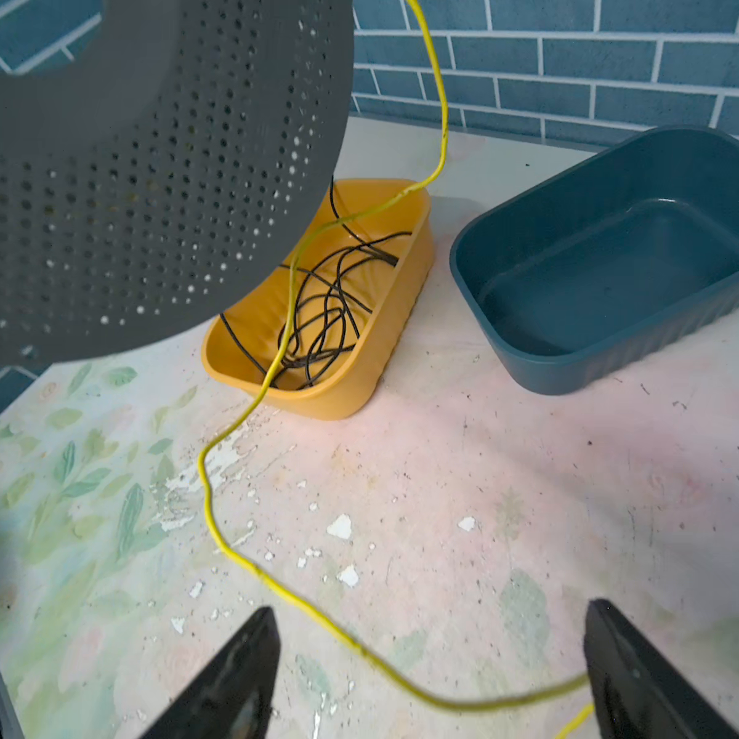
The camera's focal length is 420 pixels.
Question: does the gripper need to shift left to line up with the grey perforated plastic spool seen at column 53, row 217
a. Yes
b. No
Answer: a

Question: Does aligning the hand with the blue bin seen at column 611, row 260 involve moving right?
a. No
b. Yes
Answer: b

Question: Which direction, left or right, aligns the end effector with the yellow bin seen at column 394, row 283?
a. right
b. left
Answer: b

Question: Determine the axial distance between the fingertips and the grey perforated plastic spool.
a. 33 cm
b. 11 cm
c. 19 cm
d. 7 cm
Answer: d

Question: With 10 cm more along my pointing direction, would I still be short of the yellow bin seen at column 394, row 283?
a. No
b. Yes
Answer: b

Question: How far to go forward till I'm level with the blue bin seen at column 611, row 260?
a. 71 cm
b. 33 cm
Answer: b

